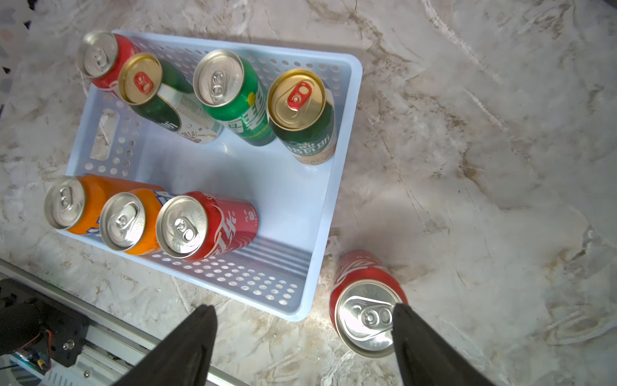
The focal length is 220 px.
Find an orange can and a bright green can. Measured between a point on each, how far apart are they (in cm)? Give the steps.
Orange can: pixel (78, 196), depth ≈ 23.1 cm
Bright green can: pixel (230, 90), depth ≈ 20.8 cm
Difference in the image plane ≈ 19.5 cm
Depth difference = 23.1 - 20.8 = 2.3 cm
Total distance = sqrt(difference in the image plane^2 + depth difference^2) = sqrt(19.5^2 + 2.3^2) = 19.6 cm
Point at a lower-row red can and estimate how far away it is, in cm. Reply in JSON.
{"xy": [206, 225], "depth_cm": 19.7}
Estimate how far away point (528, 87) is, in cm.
26.2
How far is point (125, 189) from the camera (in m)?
0.269
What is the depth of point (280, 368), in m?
0.287
